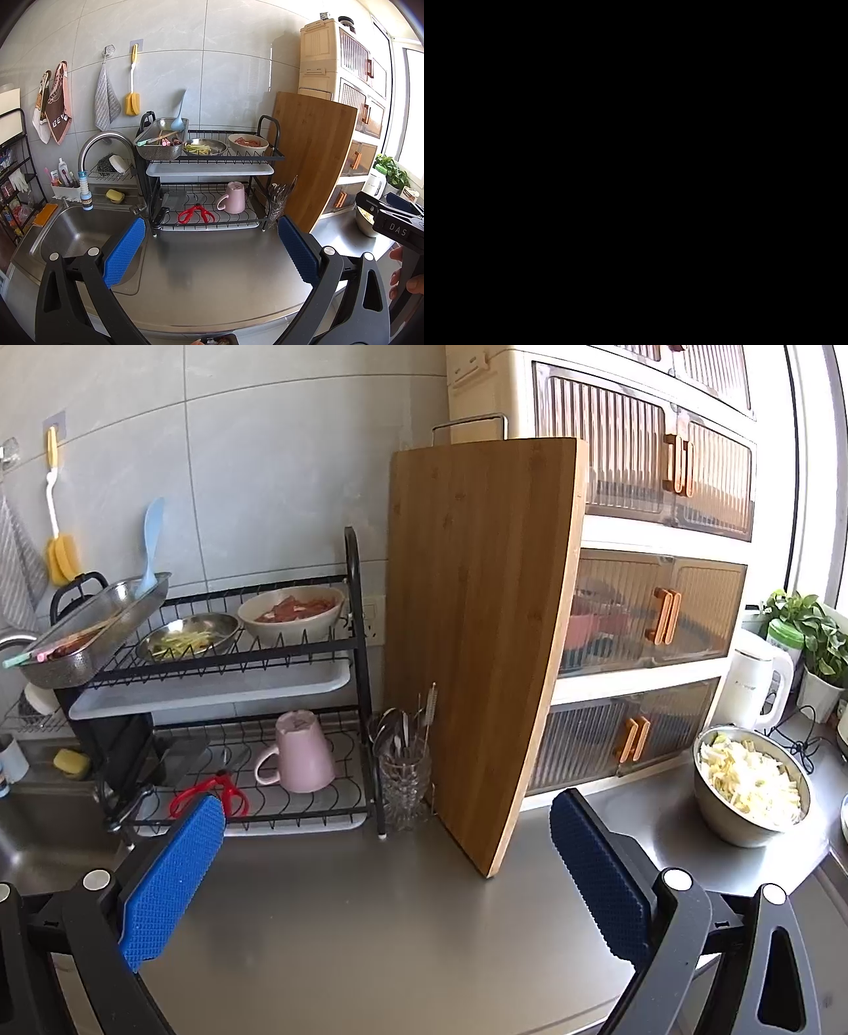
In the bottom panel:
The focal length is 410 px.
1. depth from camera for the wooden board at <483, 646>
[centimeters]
Approx. 41.9 cm
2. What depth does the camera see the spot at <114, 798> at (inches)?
Approx. 18.3 in
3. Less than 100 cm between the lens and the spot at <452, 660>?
Yes
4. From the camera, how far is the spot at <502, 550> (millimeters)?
Approx. 364 mm
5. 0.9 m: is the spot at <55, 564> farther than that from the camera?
No
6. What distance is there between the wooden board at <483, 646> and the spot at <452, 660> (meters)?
Approx. 0.068 m
